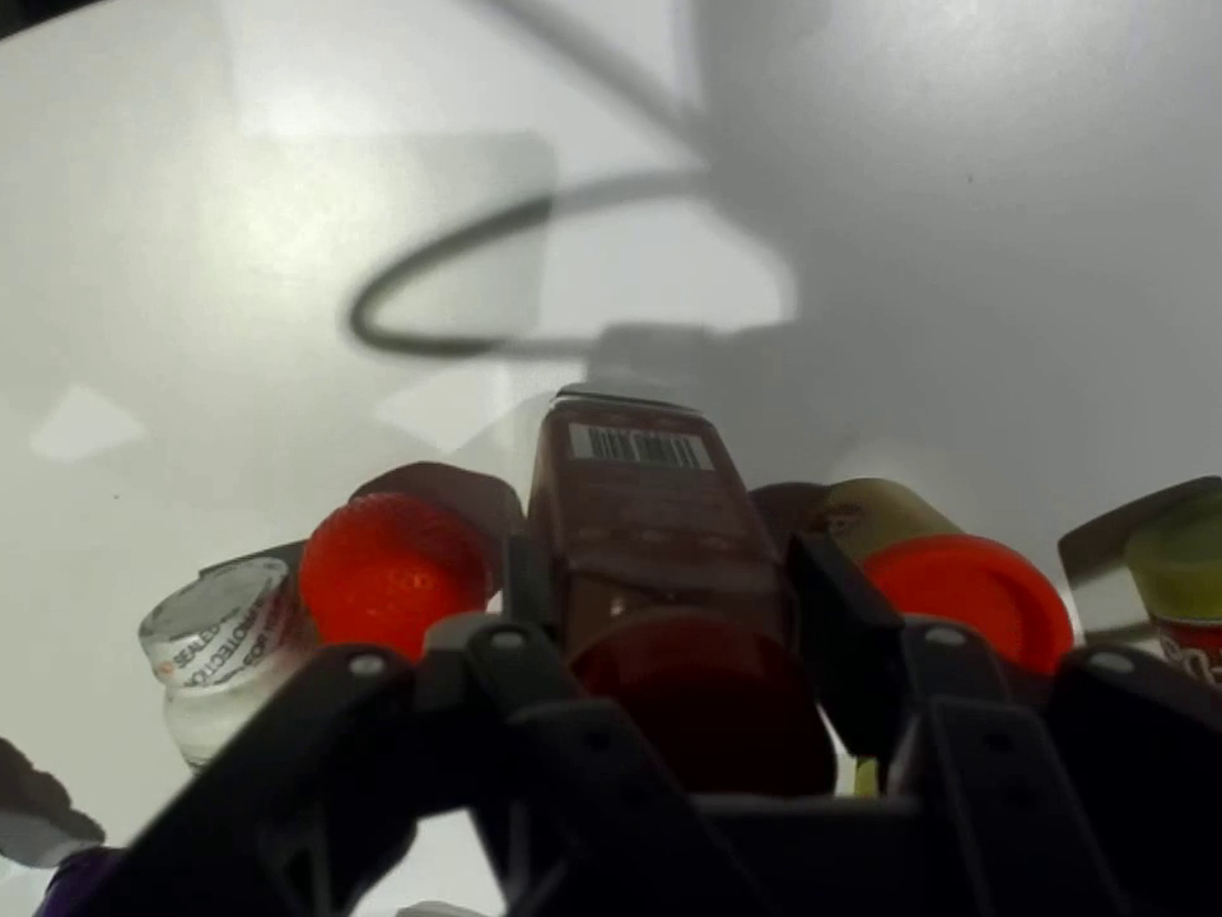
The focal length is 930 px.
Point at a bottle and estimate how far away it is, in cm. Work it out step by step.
Location: (228, 634)
Edge pixels: (164, 702), (291, 575)
Size in pixels = sqrt((291 - 164)^2 + (702 - 575)^2) = 180 px
True size: about 4.2 cm
Distance = focal length * true size / size in pixels = 930 * 4.2 / 180 = 21.7 cm
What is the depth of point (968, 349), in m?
0.222
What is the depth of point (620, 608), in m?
0.147
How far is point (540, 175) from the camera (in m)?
0.215
